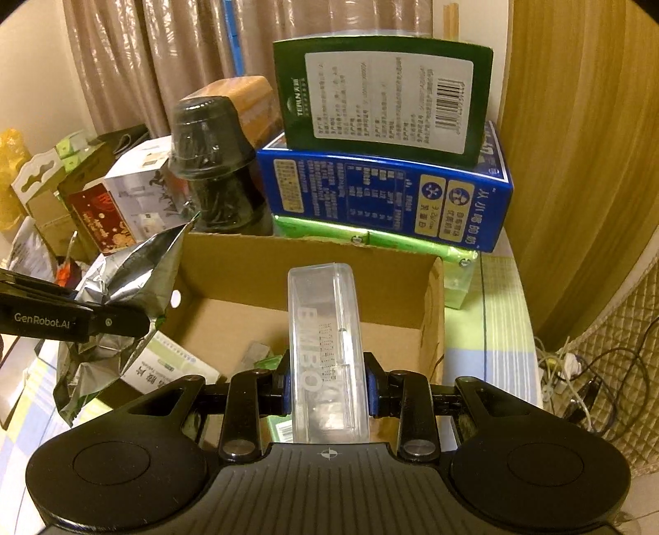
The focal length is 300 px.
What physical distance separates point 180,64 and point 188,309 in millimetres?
1293

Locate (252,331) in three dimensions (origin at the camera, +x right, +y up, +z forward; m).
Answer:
(-0.097, -0.062, 0.391)

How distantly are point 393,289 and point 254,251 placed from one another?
15.4 cm

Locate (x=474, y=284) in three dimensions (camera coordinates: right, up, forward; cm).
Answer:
(21.2, -0.2, 41.1)

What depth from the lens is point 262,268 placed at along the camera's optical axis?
1.140 feet

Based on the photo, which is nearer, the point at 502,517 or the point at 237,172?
the point at 502,517

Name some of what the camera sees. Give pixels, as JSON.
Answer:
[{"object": "clear plastic case", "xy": [325, 341]}, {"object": "small green packet", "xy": [268, 362]}]

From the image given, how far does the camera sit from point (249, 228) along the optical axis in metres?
0.414

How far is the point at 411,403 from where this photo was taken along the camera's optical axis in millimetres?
73

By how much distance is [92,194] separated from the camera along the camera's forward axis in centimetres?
40.5

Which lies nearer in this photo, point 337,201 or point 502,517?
point 502,517

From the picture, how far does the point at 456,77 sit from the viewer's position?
0.201 metres

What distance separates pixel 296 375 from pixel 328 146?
0.858 feet

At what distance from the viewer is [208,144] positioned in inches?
12.09

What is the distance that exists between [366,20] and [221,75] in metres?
0.681

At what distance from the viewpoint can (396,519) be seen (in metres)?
0.039

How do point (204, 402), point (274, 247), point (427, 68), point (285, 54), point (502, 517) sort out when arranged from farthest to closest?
1. point (274, 247)
2. point (285, 54)
3. point (427, 68)
4. point (204, 402)
5. point (502, 517)

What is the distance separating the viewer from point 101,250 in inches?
20.13
